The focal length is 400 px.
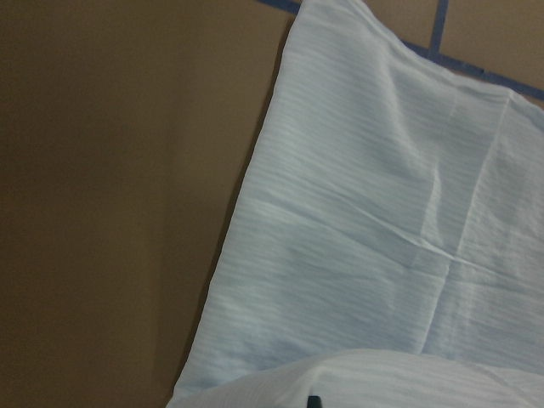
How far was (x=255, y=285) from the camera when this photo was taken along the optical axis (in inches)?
12.35

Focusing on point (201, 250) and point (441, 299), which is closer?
point (201, 250)

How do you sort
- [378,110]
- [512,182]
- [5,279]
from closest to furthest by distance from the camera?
[5,279] < [378,110] < [512,182]

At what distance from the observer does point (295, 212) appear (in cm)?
32.2

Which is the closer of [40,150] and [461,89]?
[40,150]

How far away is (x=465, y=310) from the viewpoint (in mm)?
345

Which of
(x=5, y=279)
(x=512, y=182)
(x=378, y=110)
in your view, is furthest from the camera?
(x=512, y=182)

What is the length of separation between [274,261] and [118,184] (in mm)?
133

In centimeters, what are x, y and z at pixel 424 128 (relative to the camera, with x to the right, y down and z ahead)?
(13.2, -6.7, 34.3)

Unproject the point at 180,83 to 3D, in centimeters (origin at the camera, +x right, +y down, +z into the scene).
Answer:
(-7.1, -9.5, 30.8)

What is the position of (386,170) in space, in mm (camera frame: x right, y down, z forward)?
(97, -31, 336)

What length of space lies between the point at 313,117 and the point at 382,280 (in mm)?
147

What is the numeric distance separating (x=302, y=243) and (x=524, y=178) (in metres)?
0.22

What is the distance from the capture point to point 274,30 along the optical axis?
0.32 m

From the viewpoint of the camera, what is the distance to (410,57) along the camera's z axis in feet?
1.12

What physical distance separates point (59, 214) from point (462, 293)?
0.34 metres

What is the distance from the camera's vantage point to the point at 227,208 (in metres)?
0.31

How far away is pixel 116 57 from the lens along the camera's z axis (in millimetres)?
300

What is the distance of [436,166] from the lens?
1.130 ft

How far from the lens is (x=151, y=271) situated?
0.989 ft

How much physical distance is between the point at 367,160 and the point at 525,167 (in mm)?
153

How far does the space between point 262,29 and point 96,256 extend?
22.0 centimetres

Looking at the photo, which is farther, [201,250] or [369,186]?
[369,186]
